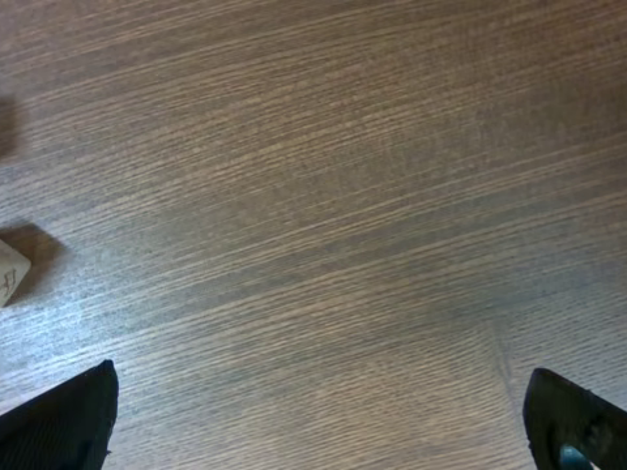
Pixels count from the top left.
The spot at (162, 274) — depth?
21.5 centimeters
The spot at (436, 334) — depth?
20.8 centimeters
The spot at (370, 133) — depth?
21.6 centimeters
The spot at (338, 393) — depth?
20.8 centimeters
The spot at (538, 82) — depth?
21.5 centimeters
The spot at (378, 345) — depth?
20.9 centimeters
